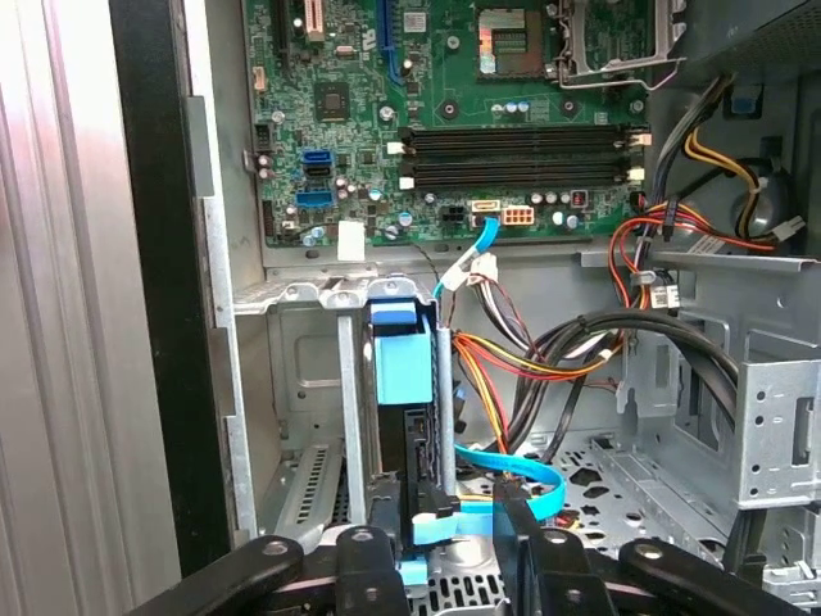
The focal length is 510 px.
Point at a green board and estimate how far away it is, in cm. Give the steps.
Location: (438, 32)
Edges: (255, 124), (641, 114)
Apparent span = sqrt((641 - 255)**2 + (124 - 114)**2) = 386 px
Physical span ~ 24.2 cm
Distance = focal length * physical span / apparent span = 510 * 24.2 / 386 = 32.0 cm
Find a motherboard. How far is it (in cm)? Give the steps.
Location: (414, 118)
Edges: (254, 123), (644, 123)
Apparent span = 644 - 254 = 390 px
Physical span ~ 24.4 cm
Distance = focal length * physical span / apparent span = 510 * 24.4 / 390 = 31.9 cm
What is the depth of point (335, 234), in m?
0.320
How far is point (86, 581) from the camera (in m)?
0.366
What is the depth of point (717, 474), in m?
0.270
